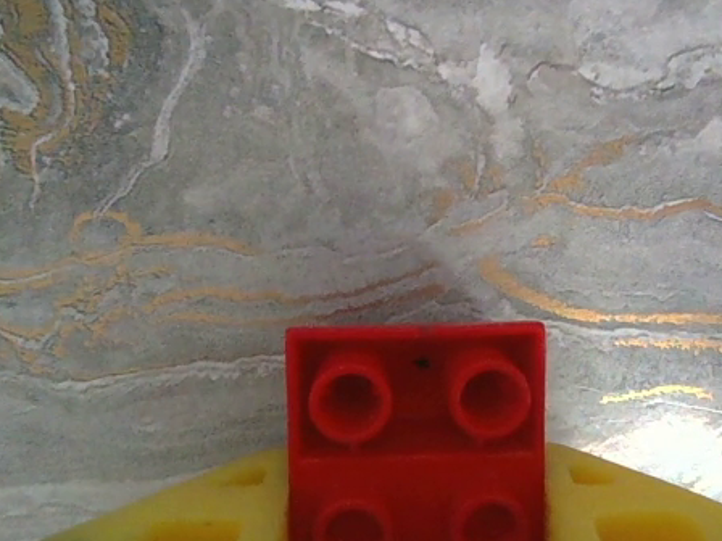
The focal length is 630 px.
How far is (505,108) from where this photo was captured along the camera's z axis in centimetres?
9.2

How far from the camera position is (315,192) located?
93 millimetres

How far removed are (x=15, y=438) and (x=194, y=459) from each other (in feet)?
0.085

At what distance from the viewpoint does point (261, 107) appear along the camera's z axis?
0.092 meters

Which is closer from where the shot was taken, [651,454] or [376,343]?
[376,343]

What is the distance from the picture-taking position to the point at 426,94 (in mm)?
92

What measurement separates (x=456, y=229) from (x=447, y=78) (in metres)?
0.022

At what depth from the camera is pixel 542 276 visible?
0.312ft

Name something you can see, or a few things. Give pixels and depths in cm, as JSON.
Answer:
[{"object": "red lego", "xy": [416, 470], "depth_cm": 7.5}]

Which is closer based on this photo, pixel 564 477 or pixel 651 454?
pixel 564 477

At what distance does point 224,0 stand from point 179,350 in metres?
0.051

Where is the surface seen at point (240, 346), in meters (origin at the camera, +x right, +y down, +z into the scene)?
(-0.018, 0.011, 0.095)

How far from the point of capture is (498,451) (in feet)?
0.247

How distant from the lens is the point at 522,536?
0.064 meters

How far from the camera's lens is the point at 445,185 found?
0.093 meters

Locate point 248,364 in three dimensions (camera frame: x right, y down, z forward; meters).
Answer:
(-0.016, 0.014, 0.096)
